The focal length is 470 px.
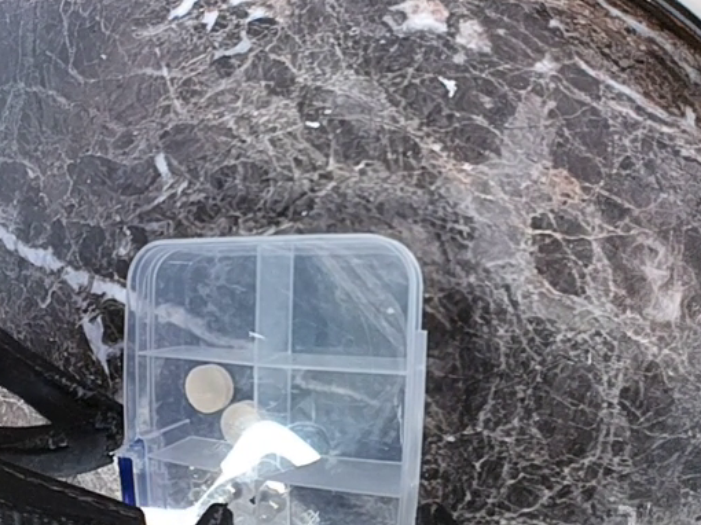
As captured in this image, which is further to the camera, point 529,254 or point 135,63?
point 135,63

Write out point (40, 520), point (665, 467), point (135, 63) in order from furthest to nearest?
point (135, 63) > point (665, 467) > point (40, 520)

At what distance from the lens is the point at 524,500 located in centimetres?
9.6

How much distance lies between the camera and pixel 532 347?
100 mm

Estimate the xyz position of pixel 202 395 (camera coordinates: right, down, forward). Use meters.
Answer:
(-0.035, 0.031, 0.104)

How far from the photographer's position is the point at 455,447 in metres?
0.10

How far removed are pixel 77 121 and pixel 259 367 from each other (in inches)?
4.25

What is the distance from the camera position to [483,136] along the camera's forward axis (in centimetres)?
10.6

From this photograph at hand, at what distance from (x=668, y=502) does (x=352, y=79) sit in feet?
0.44

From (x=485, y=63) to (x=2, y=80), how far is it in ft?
0.62

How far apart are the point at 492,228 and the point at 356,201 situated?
3.3 centimetres

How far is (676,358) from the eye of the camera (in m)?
0.09

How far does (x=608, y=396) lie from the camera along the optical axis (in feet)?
0.31

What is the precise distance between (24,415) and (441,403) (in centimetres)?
14.3

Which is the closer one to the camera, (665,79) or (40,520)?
(40,520)

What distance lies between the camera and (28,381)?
3.74 inches

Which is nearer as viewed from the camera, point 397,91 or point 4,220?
point 397,91

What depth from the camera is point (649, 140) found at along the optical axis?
0.10m

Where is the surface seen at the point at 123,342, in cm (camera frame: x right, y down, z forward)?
(-6.6, 2.3, 12.5)

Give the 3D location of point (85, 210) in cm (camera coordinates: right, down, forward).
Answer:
(-8.3, -1.7, 13.2)

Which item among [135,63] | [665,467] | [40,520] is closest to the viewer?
[40,520]

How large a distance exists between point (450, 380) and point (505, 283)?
25mm

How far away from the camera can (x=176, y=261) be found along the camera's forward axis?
105mm
